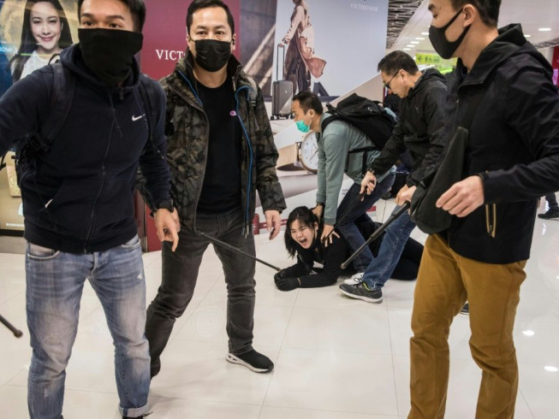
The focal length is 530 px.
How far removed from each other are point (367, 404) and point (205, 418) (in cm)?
69

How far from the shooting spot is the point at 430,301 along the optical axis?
178 centimetres

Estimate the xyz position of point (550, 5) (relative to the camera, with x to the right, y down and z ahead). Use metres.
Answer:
(3.97, -2.99, 7.74)

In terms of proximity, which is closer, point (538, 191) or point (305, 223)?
point (538, 191)

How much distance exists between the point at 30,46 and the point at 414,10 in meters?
6.24

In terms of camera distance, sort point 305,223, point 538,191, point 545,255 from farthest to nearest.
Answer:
point 545,255 → point 305,223 → point 538,191

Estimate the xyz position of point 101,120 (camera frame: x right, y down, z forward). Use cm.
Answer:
(-51, -26, 154)

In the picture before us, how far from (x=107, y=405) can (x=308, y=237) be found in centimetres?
188

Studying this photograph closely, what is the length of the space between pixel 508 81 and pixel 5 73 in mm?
3861

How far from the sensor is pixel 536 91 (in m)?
1.41

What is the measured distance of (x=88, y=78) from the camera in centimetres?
150

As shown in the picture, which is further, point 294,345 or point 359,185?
point 359,185

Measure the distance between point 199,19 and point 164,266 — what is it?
1007mm

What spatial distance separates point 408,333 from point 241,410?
1182 millimetres

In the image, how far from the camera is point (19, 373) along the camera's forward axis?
8.23 feet

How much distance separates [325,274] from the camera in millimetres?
3774

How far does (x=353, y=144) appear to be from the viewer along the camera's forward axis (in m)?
3.70

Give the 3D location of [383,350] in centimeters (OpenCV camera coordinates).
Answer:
(55, 74, 279)

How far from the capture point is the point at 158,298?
7.53 feet

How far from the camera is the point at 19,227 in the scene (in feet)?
14.7

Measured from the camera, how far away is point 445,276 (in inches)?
68.9

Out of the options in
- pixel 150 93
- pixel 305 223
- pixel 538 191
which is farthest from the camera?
pixel 305 223

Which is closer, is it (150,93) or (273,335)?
(150,93)
